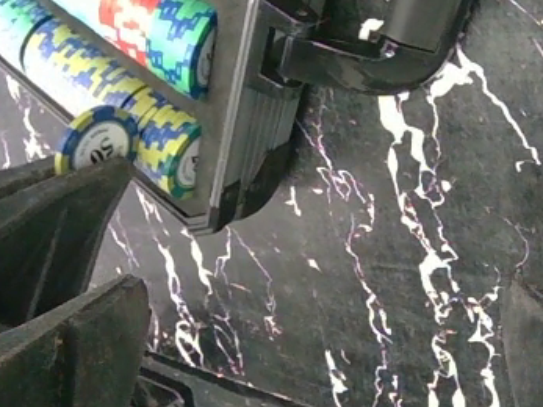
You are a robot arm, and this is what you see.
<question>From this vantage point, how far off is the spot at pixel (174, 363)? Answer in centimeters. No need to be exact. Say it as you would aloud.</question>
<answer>fifty centimetres</answer>
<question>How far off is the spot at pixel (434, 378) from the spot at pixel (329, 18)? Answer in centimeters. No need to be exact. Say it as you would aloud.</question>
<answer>seventeen centimetres</answer>
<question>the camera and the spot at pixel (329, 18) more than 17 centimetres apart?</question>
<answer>yep</answer>
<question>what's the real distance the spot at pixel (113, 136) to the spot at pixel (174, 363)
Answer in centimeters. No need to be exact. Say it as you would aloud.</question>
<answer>twenty-six centimetres</answer>
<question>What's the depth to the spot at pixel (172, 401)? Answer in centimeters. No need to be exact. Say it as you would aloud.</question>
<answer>fifty-one centimetres</answer>
